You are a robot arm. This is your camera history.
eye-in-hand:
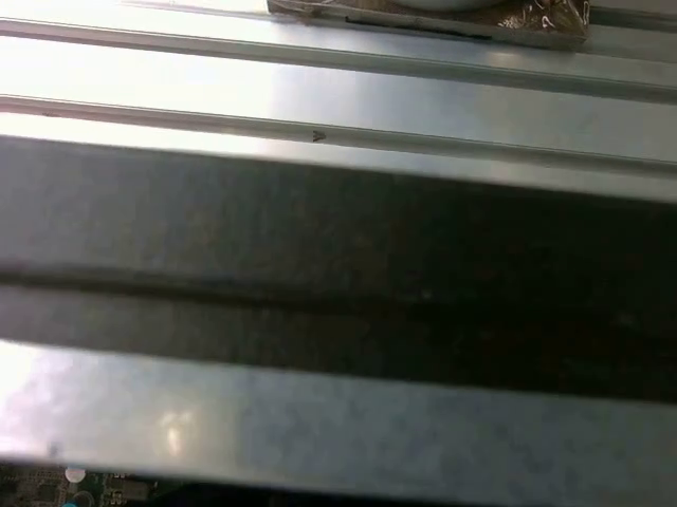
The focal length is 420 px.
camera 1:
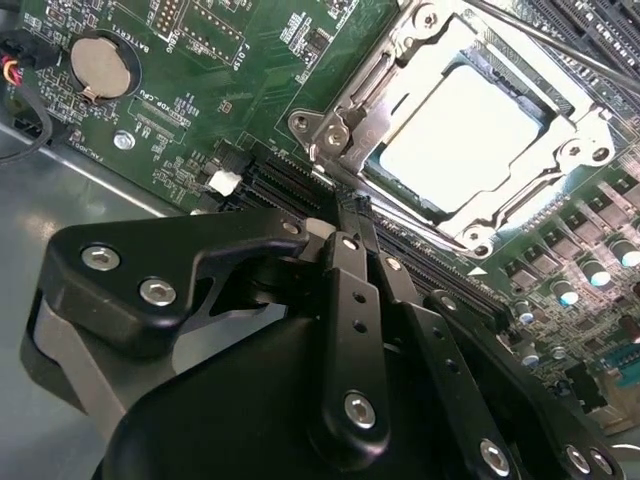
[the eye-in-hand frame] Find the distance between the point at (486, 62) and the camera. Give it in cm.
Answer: 21.2 cm
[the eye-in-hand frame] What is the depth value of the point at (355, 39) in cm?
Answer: 21.2 cm
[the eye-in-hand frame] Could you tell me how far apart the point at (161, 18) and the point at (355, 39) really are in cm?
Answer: 10.0 cm
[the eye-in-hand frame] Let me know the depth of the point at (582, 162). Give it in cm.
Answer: 21.1 cm
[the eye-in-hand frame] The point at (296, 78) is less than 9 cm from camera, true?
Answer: no
